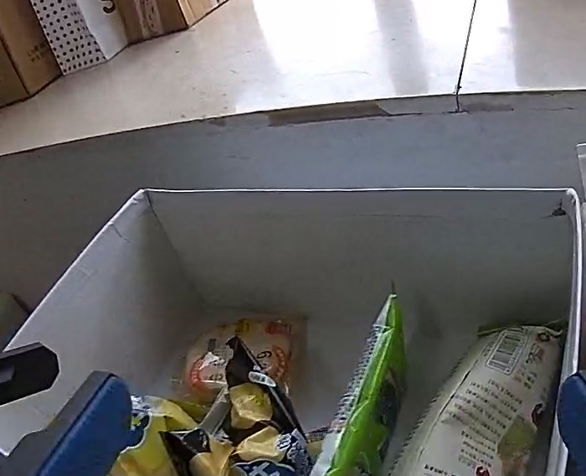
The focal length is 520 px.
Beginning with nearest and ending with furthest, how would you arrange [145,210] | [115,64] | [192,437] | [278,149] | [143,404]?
[192,437]
[143,404]
[145,210]
[278,149]
[115,64]

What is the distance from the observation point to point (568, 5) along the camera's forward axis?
393 millimetres

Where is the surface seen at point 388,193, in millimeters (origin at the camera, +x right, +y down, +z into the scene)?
(51, -24, 273)

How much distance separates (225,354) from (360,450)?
14.5cm

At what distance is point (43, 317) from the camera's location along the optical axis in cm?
29.1

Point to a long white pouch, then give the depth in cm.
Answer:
[456,470], 20.9 cm

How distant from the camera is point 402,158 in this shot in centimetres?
35.9

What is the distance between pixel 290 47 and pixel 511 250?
0.33 meters

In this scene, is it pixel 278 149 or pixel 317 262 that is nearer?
pixel 317 262

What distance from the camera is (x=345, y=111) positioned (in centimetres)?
35.3

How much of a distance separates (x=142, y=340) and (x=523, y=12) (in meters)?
0.43

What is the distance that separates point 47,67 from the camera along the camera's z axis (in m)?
0.76

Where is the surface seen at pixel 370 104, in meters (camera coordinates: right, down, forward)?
(0.053, -0.092, 0.344)

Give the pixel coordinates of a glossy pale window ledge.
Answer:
(348,43)

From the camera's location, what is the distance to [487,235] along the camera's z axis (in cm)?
25.8

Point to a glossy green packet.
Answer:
(356, 437)

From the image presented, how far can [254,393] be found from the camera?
26.5 cm

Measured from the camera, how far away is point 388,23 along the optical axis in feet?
1.52

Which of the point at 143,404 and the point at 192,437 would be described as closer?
the point at 192,437

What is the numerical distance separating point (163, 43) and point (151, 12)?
0.07 metres
